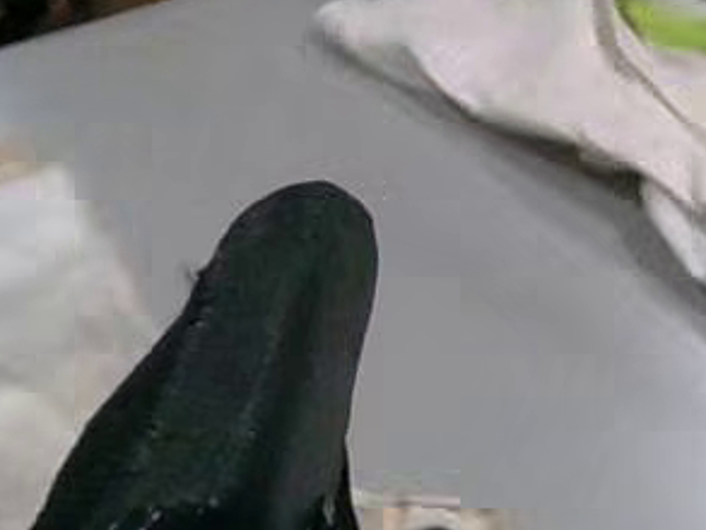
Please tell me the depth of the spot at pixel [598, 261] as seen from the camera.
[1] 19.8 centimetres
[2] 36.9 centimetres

[2]

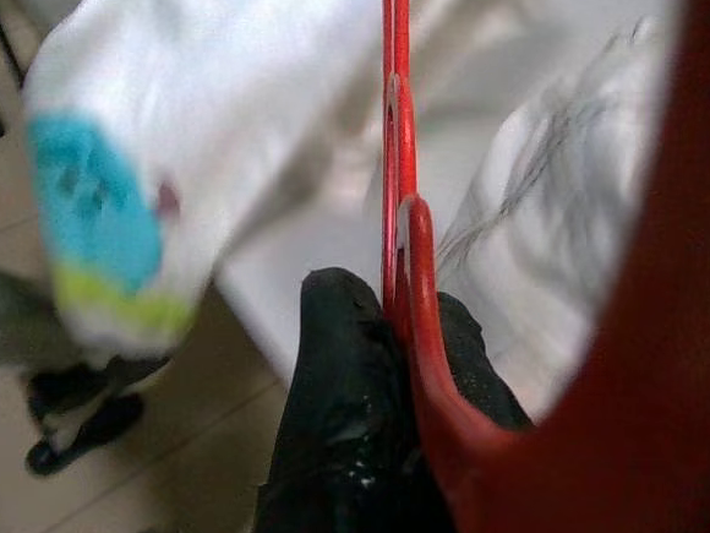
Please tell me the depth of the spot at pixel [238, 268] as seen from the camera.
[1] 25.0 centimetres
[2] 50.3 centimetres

[1]

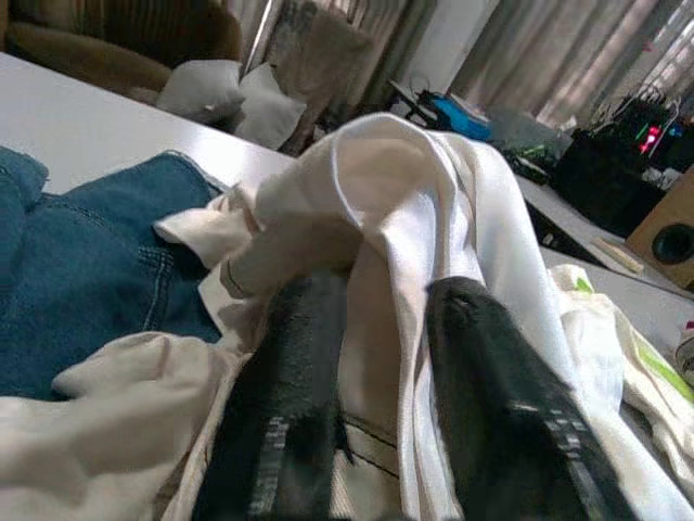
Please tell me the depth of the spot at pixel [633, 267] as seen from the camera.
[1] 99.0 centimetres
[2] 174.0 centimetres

[1]

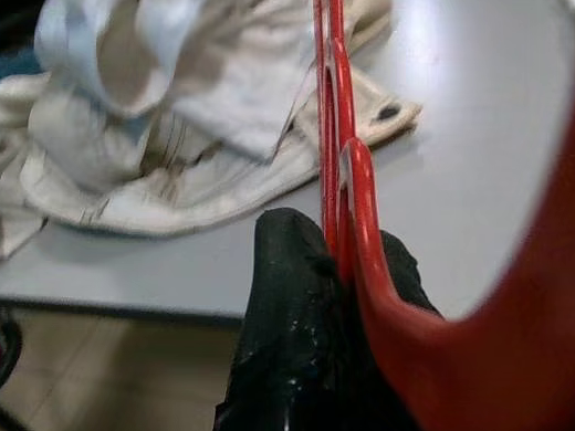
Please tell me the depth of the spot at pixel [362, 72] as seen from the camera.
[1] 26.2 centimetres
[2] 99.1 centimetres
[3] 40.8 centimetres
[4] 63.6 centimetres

[3]

